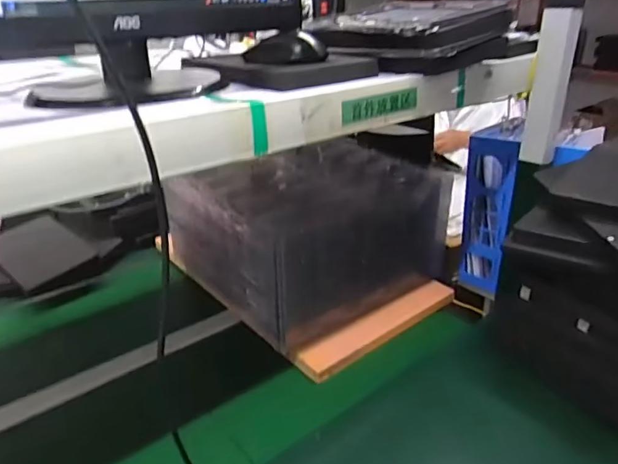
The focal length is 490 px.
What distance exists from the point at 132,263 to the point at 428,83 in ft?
2.624

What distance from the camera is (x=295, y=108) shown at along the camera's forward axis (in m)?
0.486

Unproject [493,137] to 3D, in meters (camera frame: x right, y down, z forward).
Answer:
(0.338, -0.173, 0.897)

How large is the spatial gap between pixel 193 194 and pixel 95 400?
0.431 meters

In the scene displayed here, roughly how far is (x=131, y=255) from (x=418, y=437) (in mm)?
777

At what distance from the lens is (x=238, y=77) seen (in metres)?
0.562

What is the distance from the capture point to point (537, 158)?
30.51 inches

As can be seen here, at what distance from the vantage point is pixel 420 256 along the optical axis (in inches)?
38.28

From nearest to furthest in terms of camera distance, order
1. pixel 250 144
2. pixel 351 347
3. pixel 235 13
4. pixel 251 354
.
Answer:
1. pixel 250 144
2. pixel 235 13
3. pixel 351 347
4. pixel 251 354

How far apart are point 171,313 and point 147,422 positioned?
21.5cm

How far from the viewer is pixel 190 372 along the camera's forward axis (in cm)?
96.1

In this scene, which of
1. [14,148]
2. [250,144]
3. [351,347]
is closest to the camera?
[14,148]

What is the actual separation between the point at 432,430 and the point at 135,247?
2.627ft

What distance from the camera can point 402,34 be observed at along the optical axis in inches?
22.76

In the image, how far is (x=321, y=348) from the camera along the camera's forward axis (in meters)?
0.797

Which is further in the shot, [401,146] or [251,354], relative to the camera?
[401,146]

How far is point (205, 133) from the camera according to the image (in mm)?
444

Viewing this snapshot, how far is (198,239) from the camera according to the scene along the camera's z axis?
3.138ft

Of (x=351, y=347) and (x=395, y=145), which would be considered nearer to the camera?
(x=351, y=347)

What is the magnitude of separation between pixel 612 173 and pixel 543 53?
0.337m

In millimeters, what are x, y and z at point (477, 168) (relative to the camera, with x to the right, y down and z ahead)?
(325, -123, 943)

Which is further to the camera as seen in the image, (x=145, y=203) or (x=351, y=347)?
(x=145, y=203)

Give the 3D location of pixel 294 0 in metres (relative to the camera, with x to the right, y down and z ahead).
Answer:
(-0.018, -0.282, 0.595)
